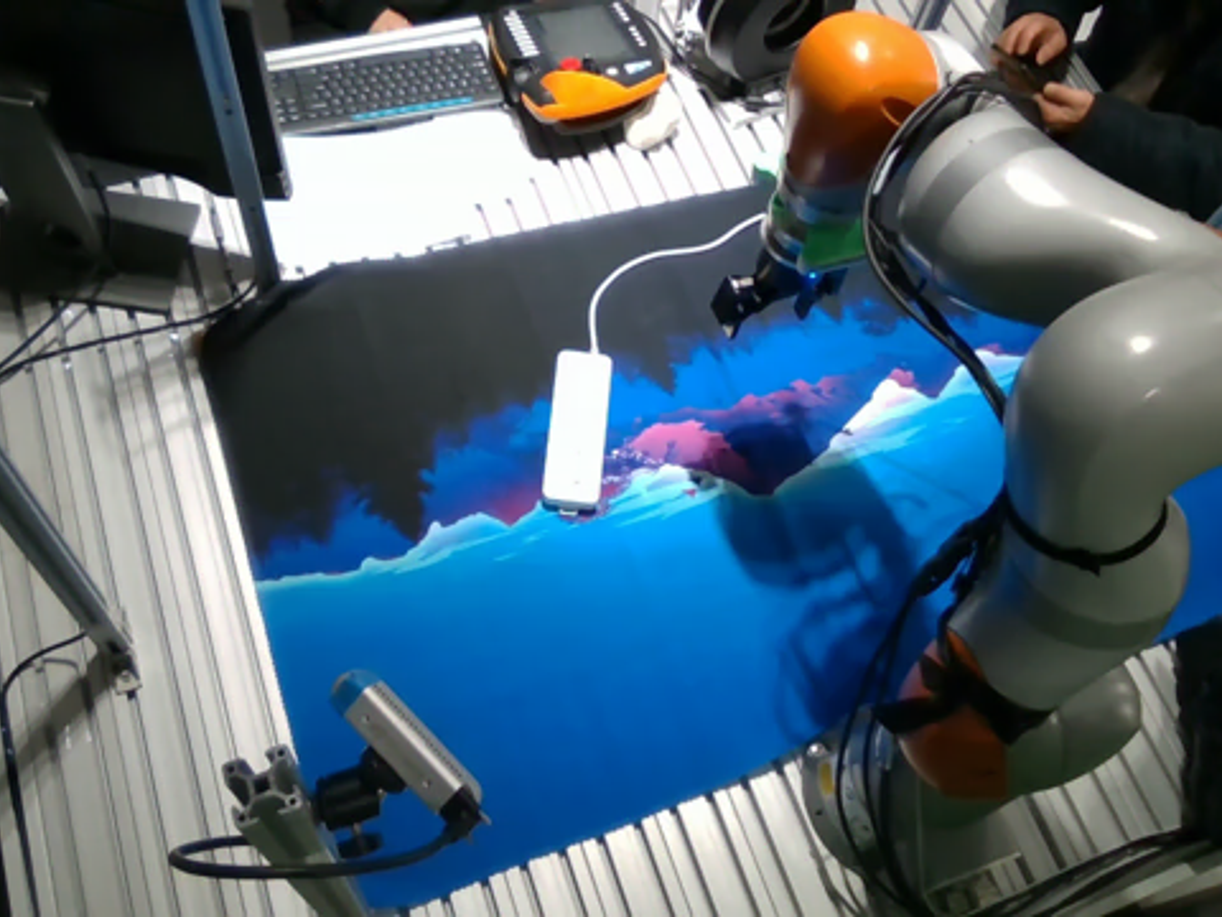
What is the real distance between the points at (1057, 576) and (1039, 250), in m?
0.23
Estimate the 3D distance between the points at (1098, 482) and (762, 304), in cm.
58.0
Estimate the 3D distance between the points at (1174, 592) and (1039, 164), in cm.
32.4
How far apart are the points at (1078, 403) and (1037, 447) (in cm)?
4.4
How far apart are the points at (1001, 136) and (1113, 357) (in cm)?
23.4
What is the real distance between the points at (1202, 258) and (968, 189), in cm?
16.5
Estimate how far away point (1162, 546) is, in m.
0.80
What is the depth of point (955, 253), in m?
0.85
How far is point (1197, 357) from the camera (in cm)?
70.0
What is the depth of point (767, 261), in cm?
121.3
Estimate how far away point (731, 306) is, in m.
1.26
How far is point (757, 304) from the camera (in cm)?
126.7
